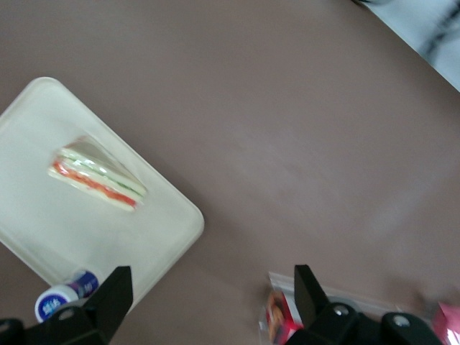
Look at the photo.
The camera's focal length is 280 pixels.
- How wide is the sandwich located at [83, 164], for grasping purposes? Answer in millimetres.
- Approximately 75 millimetres.
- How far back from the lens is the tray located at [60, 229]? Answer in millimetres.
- It's about 474 millimetres away.
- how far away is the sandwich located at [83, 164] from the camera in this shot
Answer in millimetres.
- Approximately 418 millimetres.
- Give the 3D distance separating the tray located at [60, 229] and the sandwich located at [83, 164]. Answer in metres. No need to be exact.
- My estimate is 0.14 metres.
